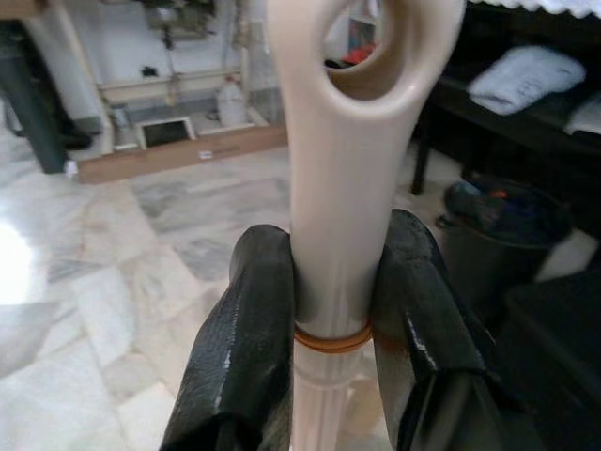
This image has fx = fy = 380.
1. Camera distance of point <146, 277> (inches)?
44.0 in.
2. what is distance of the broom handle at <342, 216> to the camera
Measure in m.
0.070 m.
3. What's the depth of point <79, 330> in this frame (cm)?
97.2 cm.
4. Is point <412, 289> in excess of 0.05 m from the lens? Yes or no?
Yes.
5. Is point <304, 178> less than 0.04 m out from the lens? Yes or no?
No.
